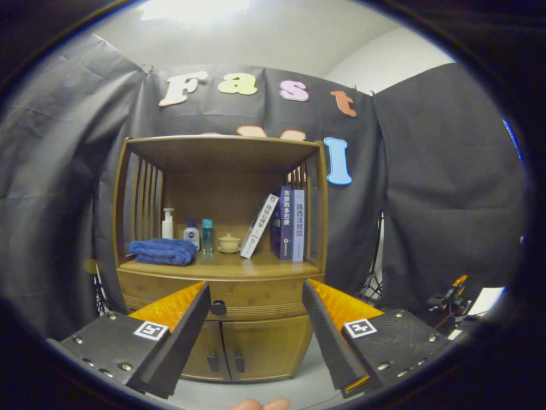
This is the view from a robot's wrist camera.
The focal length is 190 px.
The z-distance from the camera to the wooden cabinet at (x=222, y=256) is 0.60 m.
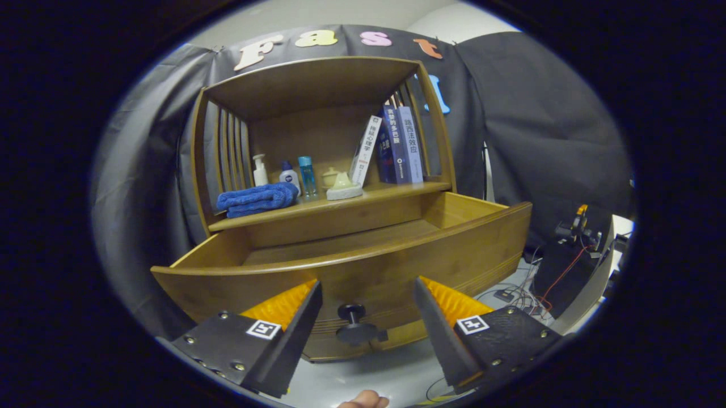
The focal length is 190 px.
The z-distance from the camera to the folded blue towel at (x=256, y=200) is 0.34 m.
